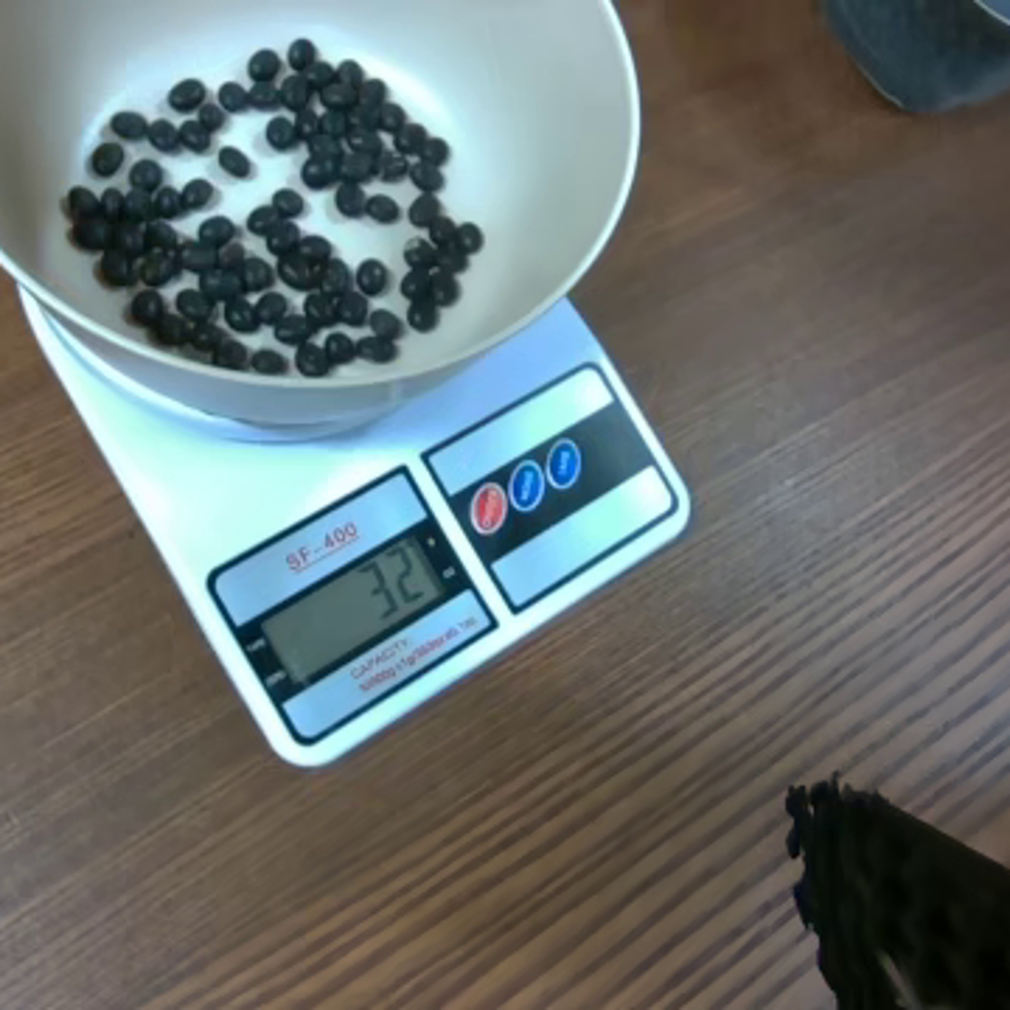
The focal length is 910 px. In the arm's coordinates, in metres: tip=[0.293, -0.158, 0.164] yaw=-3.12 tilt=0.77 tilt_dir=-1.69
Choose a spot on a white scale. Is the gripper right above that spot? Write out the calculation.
White scale: at (380, 548)
Spot straight below the gripper: (312, 805)
Offset right in the picture ≈ 0.017 m
Offset up in the picture ≈ 0.072 m
Picture right, in the arm's axes = (cos(yaw), sin(yaw)) = (cos(-3.12), sin(-3.12)) = (-1.000, -0.022)
Picture up, in the arm's axes = (-sin(yaw), cos(yaw)) = (0.022, -1.000)
Move = offset right · picture right + offset up · picture up = 0.017 · (-1.000, -0.022) + 0.072 · (0.022, -1.000) = (-0.015, -0.072) m
New position = tip + move = (0.293, -0.158) + (-0.015, -0.072) = (0.278, -0.230) m
Distance to move = √((-0.015)² + (-0.072)²) = 0.074 m
Lined up (within 0.02 m)? 0.074 ≥ 0.02, so no
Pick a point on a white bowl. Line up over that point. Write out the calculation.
White bowl: at (503, 71)
Spot straight below the gripper: (312, 805)
Offset right in the picture ≈ 0.044 m
Offset up in the picture ≈ 0.204 m
Picture right, in the arm's axes = (cos(yaw), sin(yaw)) = (cos(-3.12), sin(-3.12)) = (-1.000, -0.022)
Picture up, in the arm's axes = (-sin(yaw), cos(yaw)) = (0.022, -1.000)
Move = offset right · picture right + offset up · picture up = 0.044 · (-1.000, -0.022) + 0.204 · (0.022, -1.000) = (-0.040, -0.205) m
New position = tip + move = (0.293, -0.158) + (-0.040, -0.205) = (0.253, -0.363) m
Distance to move = √((-0.040)² + (-0.205)²) = 0.209 m
Lined up before the move (within 0.02 m)? 0.209 ≥ 0.02, so no
